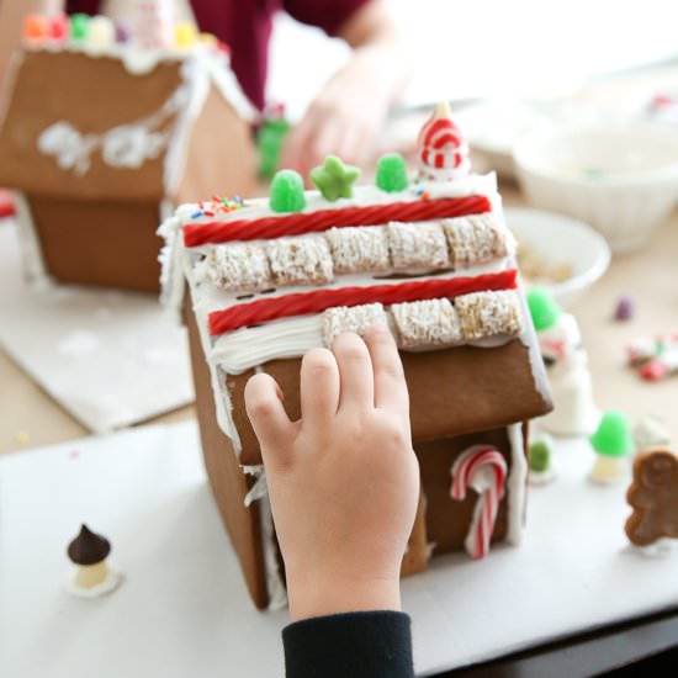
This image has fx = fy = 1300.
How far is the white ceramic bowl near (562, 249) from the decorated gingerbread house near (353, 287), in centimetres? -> 25.6
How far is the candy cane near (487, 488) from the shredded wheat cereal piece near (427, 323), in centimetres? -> 8.1
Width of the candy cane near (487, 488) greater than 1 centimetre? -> Yep.
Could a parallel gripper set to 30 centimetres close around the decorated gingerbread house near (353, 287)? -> Yep.
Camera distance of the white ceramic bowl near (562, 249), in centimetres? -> 71.8
